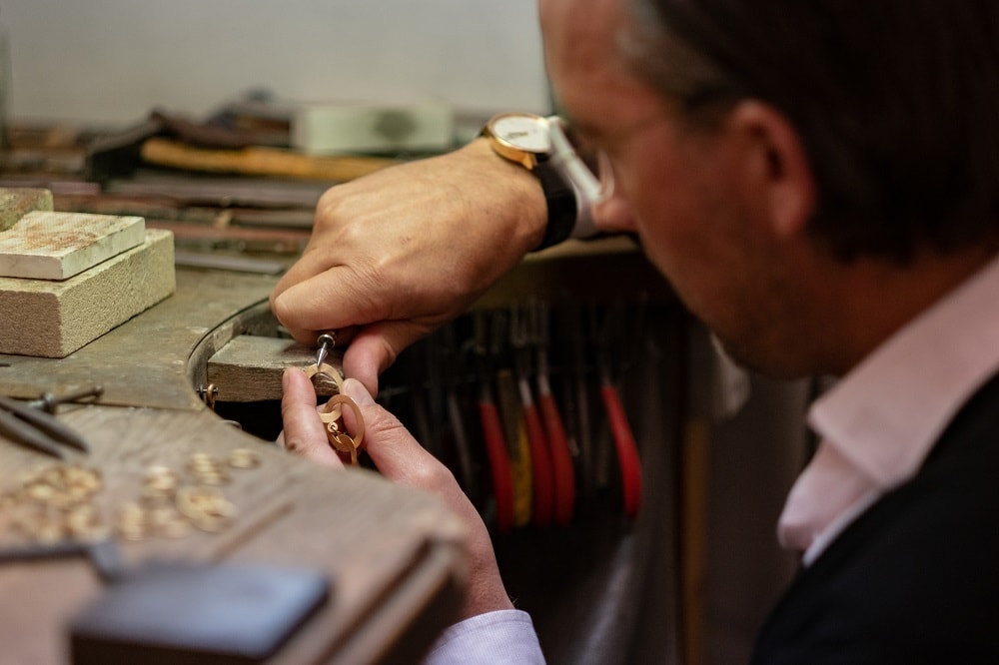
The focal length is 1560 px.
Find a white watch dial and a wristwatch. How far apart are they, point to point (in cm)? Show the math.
White watch dial: pixel (522, 132), depth ≈ 73.5 cm
Wristwatch: pixel (534, 159), depth ≈ 72.0 cm
Difference in the image plane ≈ 1.5 cm
Depth difference = 73.5 − 72.0 = 1.5 cm
Total distance = √(difference in the image plane² + depth difference²) = √(1.5² + 1.5²) = 2.1 cm
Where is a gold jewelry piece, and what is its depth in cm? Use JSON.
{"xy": [339, 428], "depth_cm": 58.7}
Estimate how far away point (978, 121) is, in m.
0.47
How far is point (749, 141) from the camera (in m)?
0.49
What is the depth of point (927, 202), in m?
0.48
